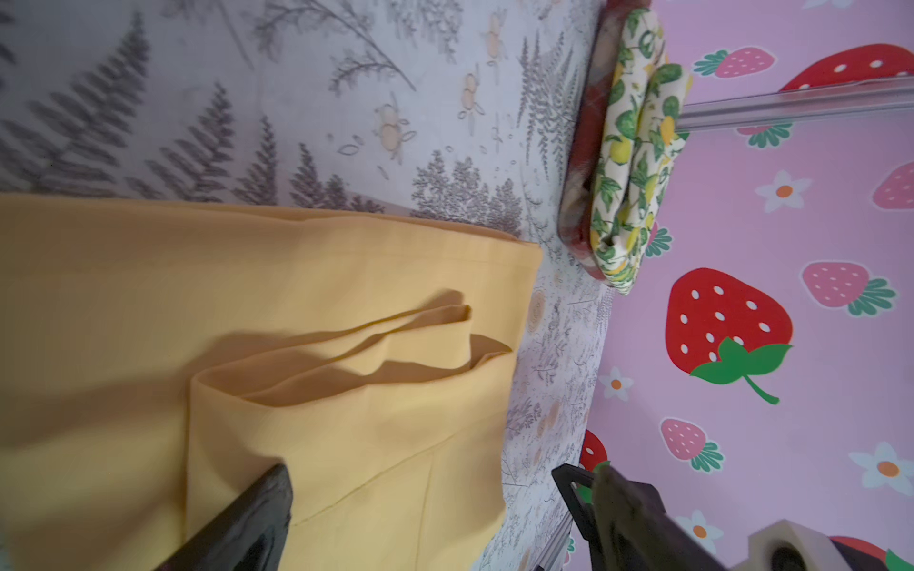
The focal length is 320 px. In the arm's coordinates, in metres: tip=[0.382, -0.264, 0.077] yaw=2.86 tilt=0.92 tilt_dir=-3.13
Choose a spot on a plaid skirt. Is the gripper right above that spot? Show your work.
Plaid skirt: at (581, 163)
Where the gripper would land: (349, 427)
Error right in the image ≈ 0.255 m
Error up in the image ≈ 0.115 m
Image right, in the arm's axes = (cos(yaw), sin(yaw)) = (cos(2.86), sin(2.86)) = (-0.961, 0.278)
Image up, in the arm's axes = (-sin(yaw), cos(yaw)) = (-0.278, -0.961)
Move = error right * image right + error up * image up = 0.255 * (-0.961, 0.278) + 0.115 * (-0.278, -0.961) = (-0.277, -0.040) m
Target = tip + move = (0.382, -0.264) + (-0.277, -0.040) = (0.105, -0.304) m
Distance to move = sqrt((-0.277)^2 + (-0.040)^2) = 0.280 m
Lined up (within 0.02 m)? 0.280 >= 0.02, so no
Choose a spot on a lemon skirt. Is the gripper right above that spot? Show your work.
Lemon skirt: at (633, 163)
Where the gripper would land: (349, 427)
Error right in the image ≈ 0.262 m
Error up in the image ≈ 0.113 m
Image right, in the arm's axes = (cos(yaw), sin(yaw)) = (cos(2.86), sin(2.86)) = (-0.961, 0.278)
Image up, in the arm's axes = (-sin(yaw), cos(yaw)) = (-0.278, -0.961)
Move = error right * image right + error up * image up = 0.262 * (-0.961, 0.278) + 0.113 * (-0.278, -0.961) = (-0.283, -0.036) m
Target = tip + move = (0.382, -0.264) + (-0.283, -0.036) = (0.099, -0.300) m
Distance to move = sqrt((-0.283)^2 + (-0.036)^2) = 0.285 m
Lined up (within 0.02 m)? 0.285 >= 0.02, so no
